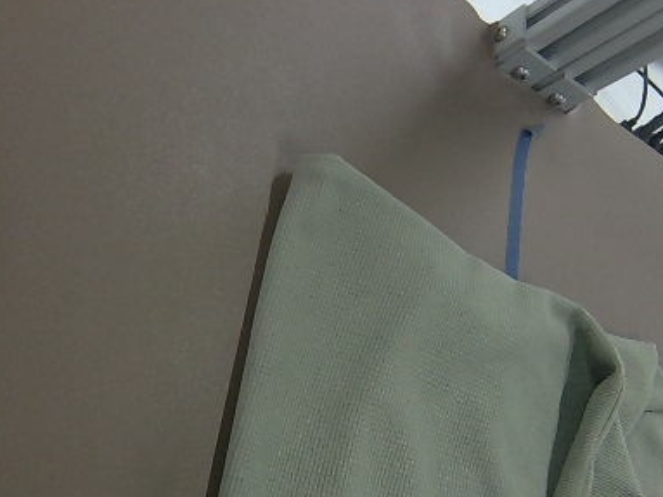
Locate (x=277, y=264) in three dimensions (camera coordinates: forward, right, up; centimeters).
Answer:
(35.0, -2.3, -0.7)

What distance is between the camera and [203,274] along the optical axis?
1.069 ft

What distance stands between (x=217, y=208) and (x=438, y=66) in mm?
182

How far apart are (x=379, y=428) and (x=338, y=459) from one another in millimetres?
28

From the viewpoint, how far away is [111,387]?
28.7 centimetres

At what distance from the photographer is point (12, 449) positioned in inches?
10.19

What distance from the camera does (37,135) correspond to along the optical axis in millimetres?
301

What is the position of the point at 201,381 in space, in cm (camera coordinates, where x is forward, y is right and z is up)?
(31.0, -5.1, -5.2)

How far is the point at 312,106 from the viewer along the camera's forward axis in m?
0.393

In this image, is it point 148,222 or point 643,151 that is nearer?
point 148,222

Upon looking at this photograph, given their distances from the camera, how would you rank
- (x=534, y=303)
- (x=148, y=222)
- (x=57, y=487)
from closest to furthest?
1. (x=57, y=487)
2. (x=148, y=222)
3. (x=534, y=303)

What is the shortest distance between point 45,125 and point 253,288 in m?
0.105

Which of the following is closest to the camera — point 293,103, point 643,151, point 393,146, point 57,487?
point 57,487

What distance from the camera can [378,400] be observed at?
36.0 centimetres

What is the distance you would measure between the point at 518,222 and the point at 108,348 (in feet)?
0.854

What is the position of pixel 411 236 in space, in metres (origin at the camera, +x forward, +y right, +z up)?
(0.407, 0.040, 0.006)

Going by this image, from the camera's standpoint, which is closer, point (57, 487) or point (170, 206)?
point (57, 487)

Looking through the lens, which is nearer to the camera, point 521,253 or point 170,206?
point 170,206

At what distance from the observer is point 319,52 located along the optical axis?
1.337 ft

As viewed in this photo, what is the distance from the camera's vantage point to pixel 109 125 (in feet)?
1.054

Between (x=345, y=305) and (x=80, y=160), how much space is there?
0.435 ft

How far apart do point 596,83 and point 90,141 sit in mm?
311

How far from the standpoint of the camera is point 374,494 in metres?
0.343
